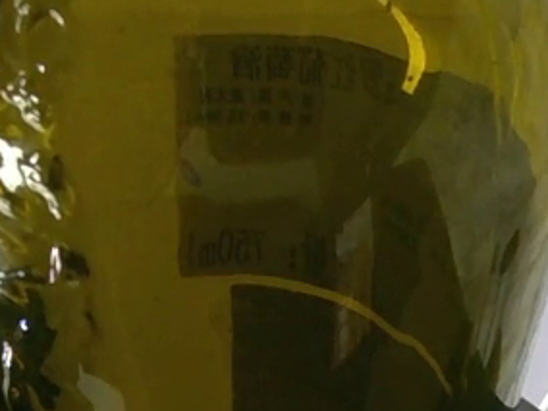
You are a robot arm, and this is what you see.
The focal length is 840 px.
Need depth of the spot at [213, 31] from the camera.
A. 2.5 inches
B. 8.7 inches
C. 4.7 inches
A
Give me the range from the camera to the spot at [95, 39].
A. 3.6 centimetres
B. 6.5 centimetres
B
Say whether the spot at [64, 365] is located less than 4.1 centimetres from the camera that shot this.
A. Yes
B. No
B
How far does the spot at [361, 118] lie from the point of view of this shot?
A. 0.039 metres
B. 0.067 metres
B
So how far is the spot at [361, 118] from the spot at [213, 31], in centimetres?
1.3 centimetres
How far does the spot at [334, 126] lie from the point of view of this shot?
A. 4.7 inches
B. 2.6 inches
B
